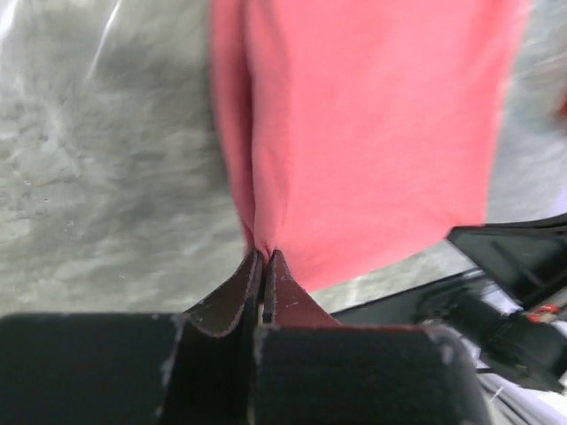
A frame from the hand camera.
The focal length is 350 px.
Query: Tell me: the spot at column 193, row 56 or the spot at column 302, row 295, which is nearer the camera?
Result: It looks like the spot at column 302, row 295 is nearer.
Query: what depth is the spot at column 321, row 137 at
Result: Around 22.8cm.
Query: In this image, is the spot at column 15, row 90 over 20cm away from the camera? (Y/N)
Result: N
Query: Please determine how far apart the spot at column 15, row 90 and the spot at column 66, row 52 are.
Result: Just about 2.5cm.
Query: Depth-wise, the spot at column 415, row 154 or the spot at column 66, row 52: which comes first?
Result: The spot at column 66, row 52, I think.
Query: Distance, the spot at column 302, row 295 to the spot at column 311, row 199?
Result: Roughly 15.7cm.
